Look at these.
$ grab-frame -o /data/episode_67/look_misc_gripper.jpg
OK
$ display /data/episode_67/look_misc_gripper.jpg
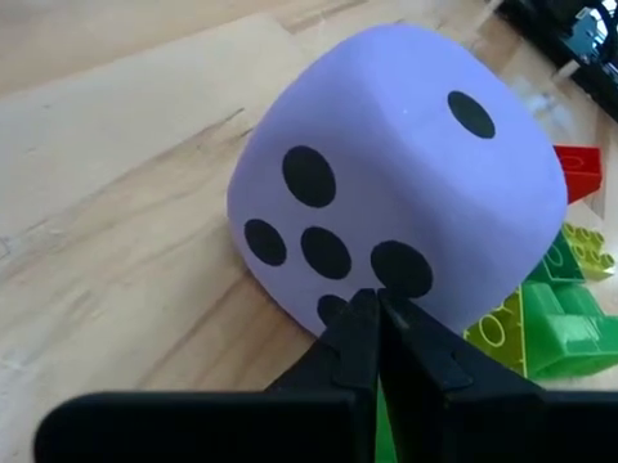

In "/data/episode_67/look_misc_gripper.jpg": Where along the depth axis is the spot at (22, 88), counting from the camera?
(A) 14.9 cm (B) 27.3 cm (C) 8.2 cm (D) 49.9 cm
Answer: A
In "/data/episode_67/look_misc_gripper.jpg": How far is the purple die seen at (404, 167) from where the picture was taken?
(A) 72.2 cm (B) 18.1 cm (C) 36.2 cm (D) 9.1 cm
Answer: D
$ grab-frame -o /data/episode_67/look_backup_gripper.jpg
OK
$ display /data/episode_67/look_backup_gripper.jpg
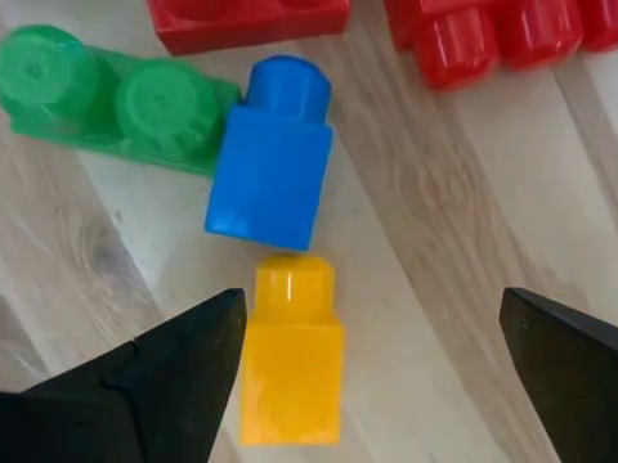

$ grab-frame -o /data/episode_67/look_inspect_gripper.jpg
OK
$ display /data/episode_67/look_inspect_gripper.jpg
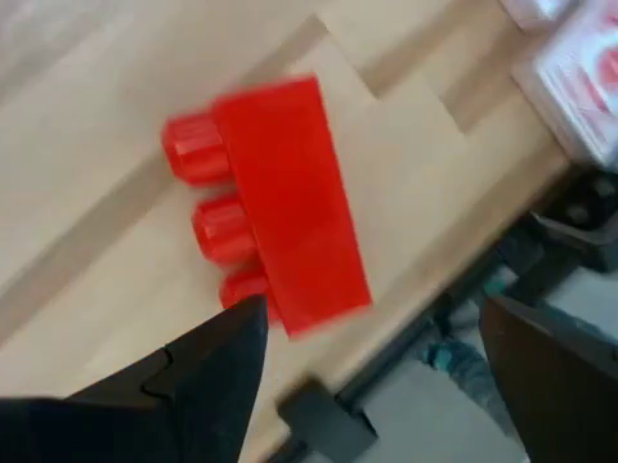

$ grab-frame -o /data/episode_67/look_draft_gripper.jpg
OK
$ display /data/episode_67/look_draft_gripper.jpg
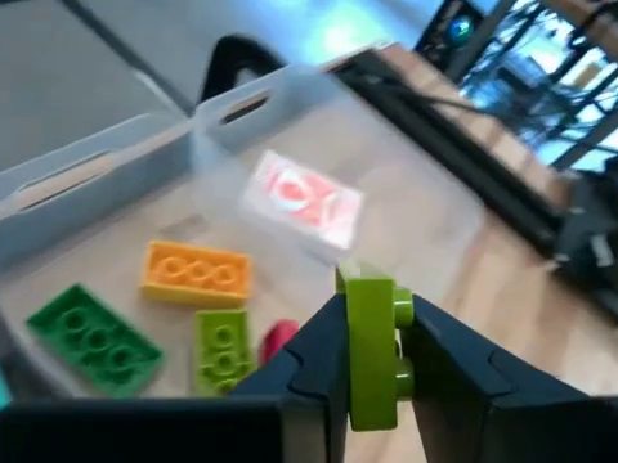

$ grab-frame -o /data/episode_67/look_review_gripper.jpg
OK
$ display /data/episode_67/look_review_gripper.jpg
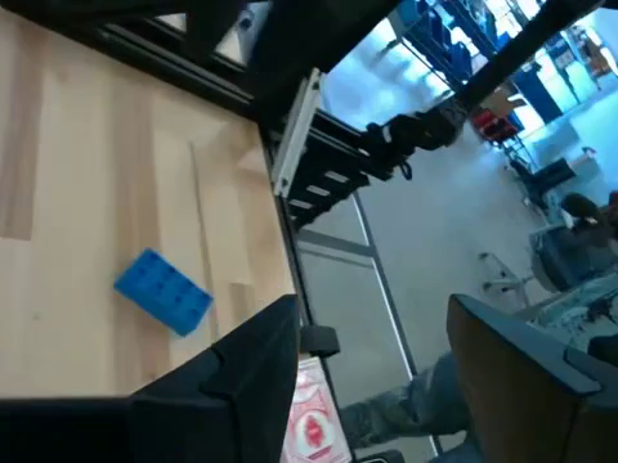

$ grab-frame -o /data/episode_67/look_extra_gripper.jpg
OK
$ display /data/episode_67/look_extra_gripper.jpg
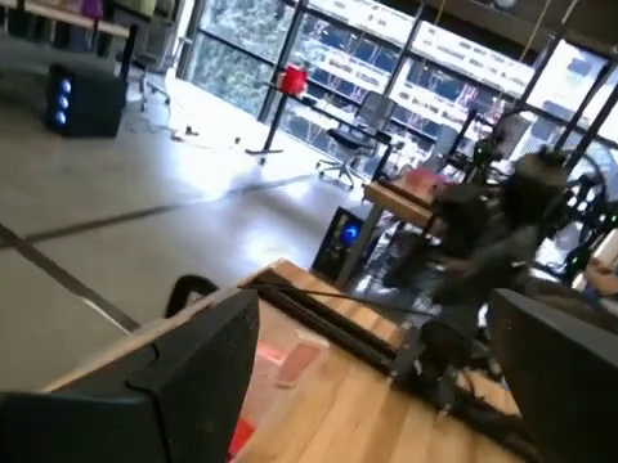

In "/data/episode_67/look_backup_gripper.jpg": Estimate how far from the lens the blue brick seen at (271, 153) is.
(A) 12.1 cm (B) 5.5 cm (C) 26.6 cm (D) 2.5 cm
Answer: A
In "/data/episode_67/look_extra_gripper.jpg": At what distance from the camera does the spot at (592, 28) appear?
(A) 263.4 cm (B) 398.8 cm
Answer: B
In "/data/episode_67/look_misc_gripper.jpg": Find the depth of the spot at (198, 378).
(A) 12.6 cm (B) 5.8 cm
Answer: A
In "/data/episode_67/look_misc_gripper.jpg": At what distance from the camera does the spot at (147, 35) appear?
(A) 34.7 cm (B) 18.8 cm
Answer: B
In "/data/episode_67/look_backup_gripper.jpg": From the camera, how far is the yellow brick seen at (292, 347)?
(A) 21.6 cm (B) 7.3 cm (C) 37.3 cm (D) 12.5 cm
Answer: D
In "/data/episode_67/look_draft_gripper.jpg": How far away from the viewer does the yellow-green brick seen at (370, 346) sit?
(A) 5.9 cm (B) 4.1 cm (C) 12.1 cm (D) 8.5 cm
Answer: D
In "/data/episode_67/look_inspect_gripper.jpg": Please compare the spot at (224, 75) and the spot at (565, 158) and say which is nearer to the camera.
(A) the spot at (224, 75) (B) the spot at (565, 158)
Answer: A
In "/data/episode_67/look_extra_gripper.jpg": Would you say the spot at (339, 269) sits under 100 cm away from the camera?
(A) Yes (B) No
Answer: B
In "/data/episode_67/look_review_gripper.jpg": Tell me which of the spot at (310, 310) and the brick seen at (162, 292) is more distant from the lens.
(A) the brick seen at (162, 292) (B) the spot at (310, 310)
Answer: B
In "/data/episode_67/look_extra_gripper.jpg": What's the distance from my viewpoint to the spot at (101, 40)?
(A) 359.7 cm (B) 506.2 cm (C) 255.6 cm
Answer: A
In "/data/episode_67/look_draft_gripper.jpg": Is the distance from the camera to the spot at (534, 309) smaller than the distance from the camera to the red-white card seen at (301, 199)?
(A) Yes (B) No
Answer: B
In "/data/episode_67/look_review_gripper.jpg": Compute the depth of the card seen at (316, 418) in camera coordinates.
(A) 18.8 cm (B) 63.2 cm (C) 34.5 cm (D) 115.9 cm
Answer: C
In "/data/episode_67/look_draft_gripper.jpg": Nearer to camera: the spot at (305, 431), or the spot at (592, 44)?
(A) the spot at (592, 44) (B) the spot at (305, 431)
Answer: B
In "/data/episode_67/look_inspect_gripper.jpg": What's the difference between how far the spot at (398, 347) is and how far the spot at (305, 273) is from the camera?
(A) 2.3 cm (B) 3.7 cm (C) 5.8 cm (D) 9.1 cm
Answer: C
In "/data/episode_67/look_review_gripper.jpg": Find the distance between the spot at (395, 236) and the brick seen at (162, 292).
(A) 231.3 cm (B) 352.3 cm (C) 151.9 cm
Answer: A
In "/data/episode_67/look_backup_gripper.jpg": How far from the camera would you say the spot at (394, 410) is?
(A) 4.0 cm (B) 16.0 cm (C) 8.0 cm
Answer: B
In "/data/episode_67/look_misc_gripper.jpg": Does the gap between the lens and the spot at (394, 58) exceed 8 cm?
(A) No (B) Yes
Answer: B
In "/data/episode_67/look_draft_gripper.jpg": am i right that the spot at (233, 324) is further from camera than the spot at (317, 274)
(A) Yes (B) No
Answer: B
